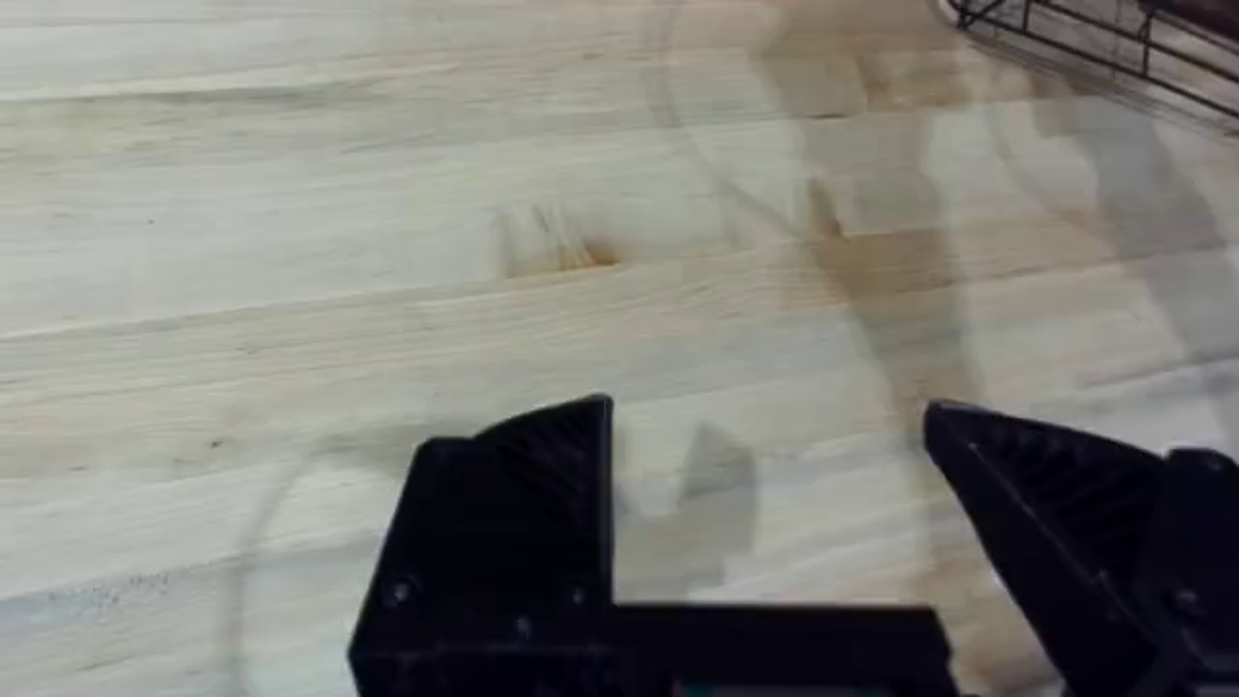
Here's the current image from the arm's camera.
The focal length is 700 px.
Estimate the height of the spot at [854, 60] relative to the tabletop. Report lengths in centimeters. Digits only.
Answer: 0.0
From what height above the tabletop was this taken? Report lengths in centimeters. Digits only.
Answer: 44.2
